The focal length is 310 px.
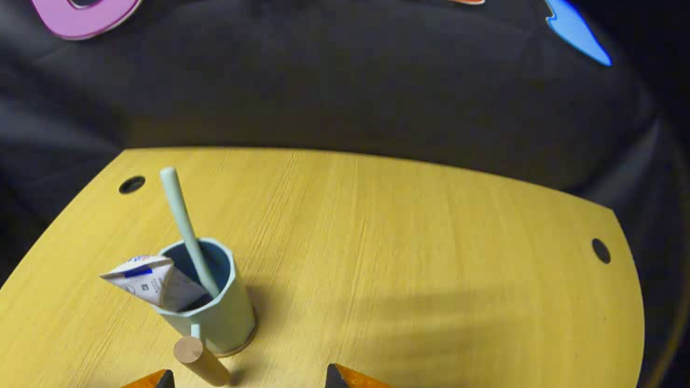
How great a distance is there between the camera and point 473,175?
52.9 centimetres

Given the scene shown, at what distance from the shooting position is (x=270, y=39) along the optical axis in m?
0.382

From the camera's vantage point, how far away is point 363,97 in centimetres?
45.0

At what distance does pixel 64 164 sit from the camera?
0.439 m

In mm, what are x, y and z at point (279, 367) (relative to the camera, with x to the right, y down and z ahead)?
(-53, 187, 236)

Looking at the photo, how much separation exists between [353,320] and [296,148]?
361 millimetres

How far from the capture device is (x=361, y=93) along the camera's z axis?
0.445 metres

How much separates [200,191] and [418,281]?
1.188 ft

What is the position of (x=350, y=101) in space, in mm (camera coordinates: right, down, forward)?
(17, -166, 457)

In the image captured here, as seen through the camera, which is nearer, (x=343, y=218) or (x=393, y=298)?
(x=393, y=298)

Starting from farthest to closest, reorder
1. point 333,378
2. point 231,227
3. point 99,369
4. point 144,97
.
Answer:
1. point 144,97
2. point 231,227
3. point 99,369
4. point 333,378

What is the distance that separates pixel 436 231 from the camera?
15.99 inches

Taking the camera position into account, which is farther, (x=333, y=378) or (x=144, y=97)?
(x=144, y=97)

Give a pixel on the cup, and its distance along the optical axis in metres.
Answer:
[218, 308], 0.187 metres

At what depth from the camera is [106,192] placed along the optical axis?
0.441 metres

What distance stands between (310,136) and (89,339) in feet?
1.594

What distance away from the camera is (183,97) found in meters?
0.455

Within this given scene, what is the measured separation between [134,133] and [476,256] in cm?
64.2
